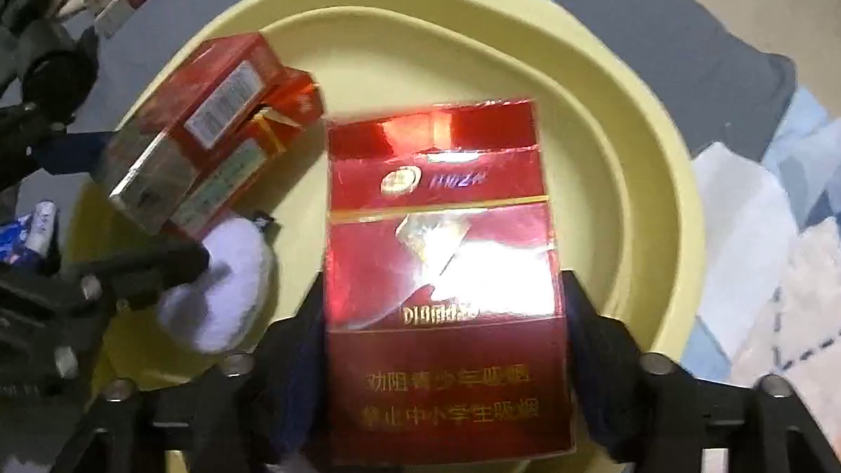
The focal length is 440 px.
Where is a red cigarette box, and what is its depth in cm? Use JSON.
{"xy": [444, 298], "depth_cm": 10.0}
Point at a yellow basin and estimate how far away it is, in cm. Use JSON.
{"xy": [386, 38], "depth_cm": 21.9}
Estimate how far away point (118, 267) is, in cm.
10.6
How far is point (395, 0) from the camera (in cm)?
21.2
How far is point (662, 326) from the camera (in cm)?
12.3
